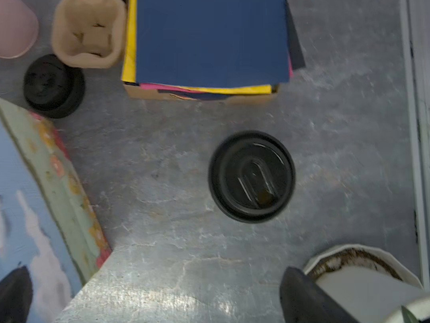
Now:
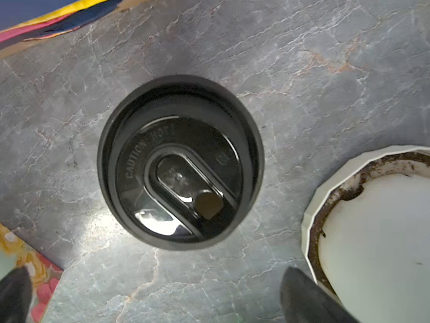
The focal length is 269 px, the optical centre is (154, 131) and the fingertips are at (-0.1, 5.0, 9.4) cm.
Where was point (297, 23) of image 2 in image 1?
[315, 147]
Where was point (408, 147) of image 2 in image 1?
[374, 248]
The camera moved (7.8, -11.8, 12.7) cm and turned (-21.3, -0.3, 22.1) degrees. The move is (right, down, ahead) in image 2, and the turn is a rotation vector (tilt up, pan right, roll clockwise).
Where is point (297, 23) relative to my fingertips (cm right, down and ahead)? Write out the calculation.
Same point in image 1: (315, 147)
Lens distortion: small, but non-square pixels can throw off triangulation
Depth by eye ≈ 22.4 cm
Right of the camera ≈ 11.9 cm
Down from the camera ≈ -8.4 cm
From the fingertips = (right, down, depth) - fingertips = (11.9, -8.4, 22.4) - (-0.1, 5.0, 9.4) = (12.0, -13.4, 13.0) cm
Between the fingers? no
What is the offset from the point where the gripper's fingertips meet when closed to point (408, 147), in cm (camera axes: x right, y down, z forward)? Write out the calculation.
Same point in image 1: (374, 248)
Lens distortion: small, but non-square pixels can throw off triangulation
Depth by eye ≈ 23.0 cm
Right of the camera = (x - centre x) × depth / focal length = (408 - 154) × 23.0 / 269 = 21.7 cm
Down from the camera = (y - centre y) × depth / focal length = (147 - 131) × 23.0 / 269 = 1.4 cm
From the fingertips = (right, down, depth) - fingertips = (21.7, 1.4, 23.0) - (-0.1, 5.0, 9.4) = (21.8, -3.6, 13.6) cm
Between the fingers? no
